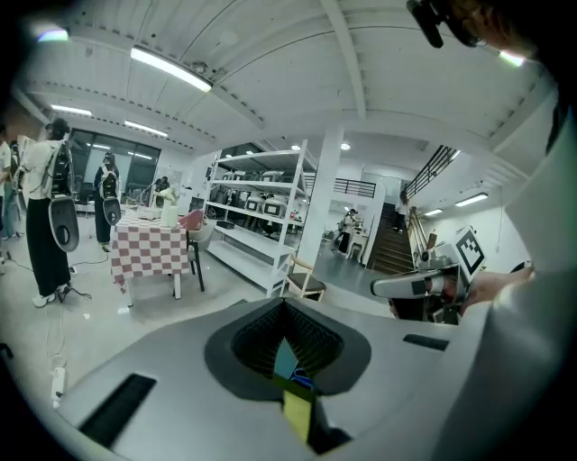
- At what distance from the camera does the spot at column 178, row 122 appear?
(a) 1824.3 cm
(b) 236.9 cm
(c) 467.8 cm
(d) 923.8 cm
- (b)
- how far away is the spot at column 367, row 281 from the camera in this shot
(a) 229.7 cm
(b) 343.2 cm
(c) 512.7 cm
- (a)
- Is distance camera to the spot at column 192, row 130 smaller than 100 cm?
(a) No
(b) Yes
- (a)
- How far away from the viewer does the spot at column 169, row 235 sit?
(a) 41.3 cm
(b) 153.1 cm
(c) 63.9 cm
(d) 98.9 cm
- (d)
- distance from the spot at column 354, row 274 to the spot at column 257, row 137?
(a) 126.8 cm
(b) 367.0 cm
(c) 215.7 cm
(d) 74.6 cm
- (b)
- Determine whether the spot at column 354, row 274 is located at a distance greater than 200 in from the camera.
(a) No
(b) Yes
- (a)
